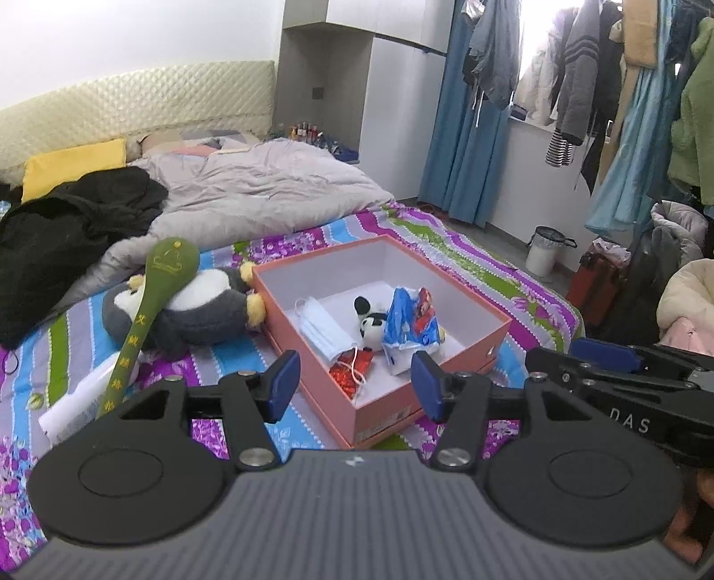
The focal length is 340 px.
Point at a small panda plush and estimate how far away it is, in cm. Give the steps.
Pixel: (373, 323)
Endpoints: (359, 325), (386, 320)
Size in the image = √((386 - 359)² + (325 - 320)²) = 27 px
True size ≈ 4.6 cm
Depth = focal length · true size / size in the image = 340 · 4.6 / 27 = 57.9 cm
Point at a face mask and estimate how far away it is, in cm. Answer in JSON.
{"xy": [318, 327], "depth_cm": 58.1}
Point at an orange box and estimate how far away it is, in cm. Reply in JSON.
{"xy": [368, 268], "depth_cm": 74.4}
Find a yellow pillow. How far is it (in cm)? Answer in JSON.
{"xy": [107, 155], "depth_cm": 129.1}
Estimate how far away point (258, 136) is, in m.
1.974
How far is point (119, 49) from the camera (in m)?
1.160
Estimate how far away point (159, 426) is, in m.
0.063
